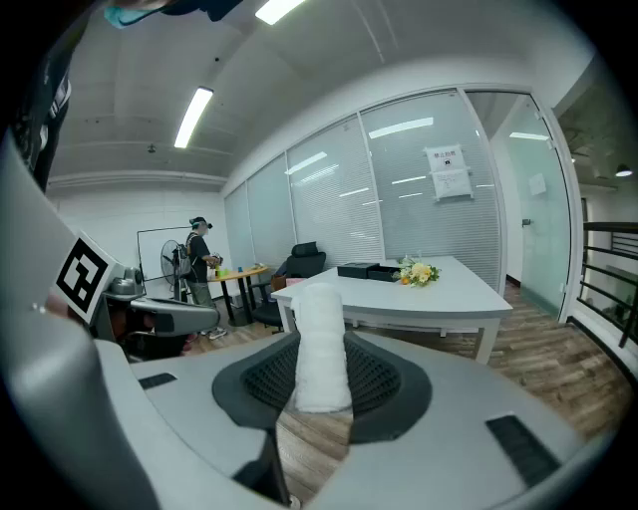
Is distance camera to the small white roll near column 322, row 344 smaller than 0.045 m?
No.

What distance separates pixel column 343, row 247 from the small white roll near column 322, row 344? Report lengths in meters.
About 1.61 m.

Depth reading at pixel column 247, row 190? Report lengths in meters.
About 2.58 m.

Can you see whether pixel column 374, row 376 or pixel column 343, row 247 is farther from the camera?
Pixel column 343, row 247.

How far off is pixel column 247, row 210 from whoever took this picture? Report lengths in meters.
About 2.66 m.

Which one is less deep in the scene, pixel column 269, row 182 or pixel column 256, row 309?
Pixel column 256, row 309.

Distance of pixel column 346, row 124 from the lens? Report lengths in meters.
About 1.40 m.

